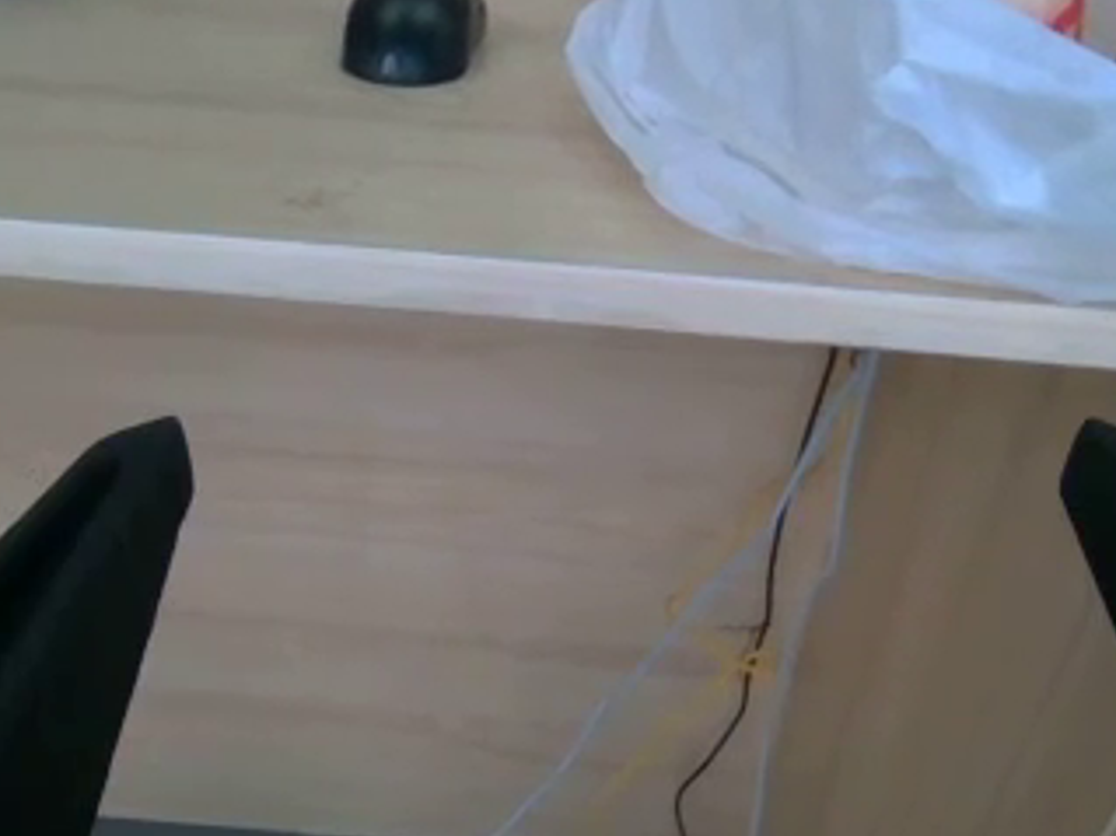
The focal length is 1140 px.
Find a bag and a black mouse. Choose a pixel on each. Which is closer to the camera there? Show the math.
Bag: pixel (844, 110), depth ~ 30.5 cm
Black mouse: pixel (418, 12), depth ~ 46.4 cm
Compare the depths: 30.5 < 46.4
Answer: bag
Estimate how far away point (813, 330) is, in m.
0.357
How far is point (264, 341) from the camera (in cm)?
91.7
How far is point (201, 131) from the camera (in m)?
0.416
